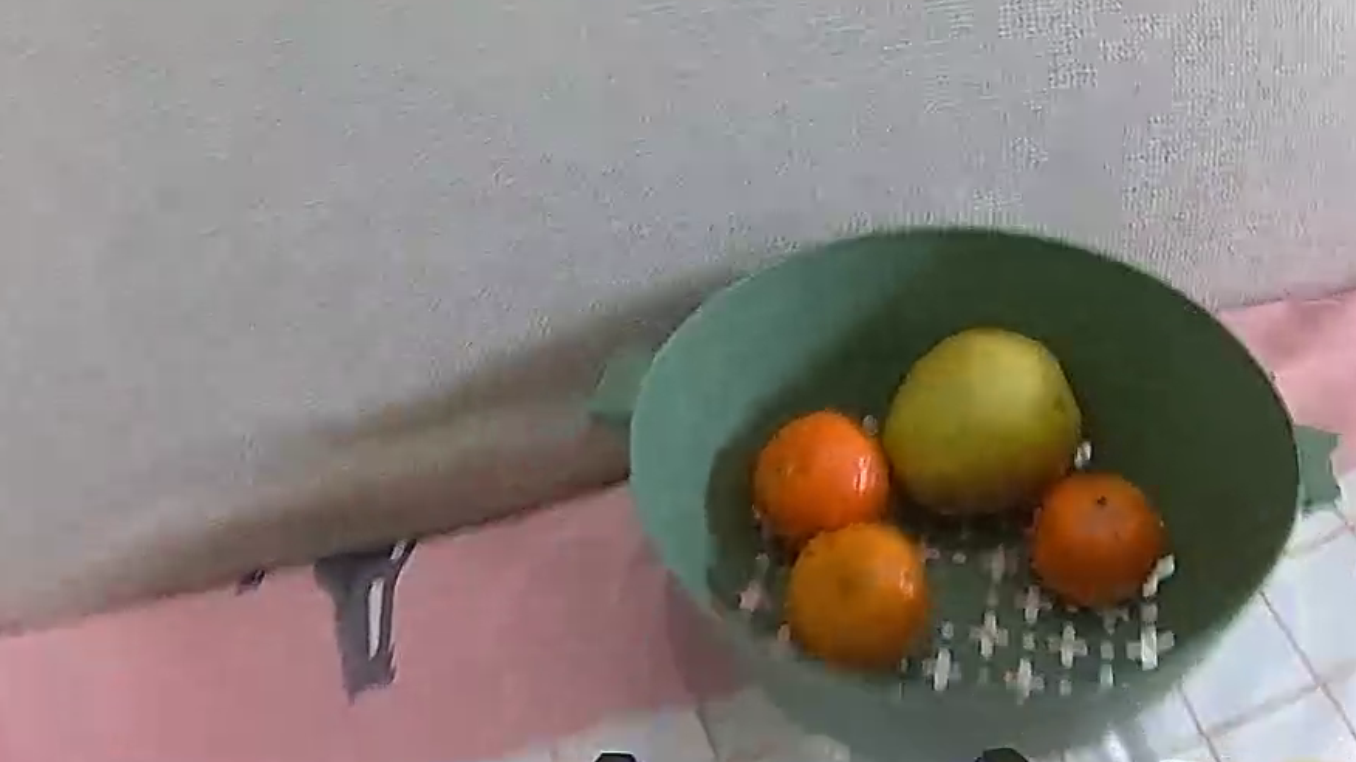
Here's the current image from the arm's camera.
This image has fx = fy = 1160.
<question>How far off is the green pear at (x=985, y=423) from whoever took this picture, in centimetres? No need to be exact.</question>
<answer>about 37 centimetres</answer>
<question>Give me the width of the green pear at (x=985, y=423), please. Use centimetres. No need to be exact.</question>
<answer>about 6 centimetres</answer>
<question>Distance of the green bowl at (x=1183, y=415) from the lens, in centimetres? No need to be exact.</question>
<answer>about 37 centimetres</answer>
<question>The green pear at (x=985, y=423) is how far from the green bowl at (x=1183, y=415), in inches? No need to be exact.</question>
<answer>about 3 inches</answer>
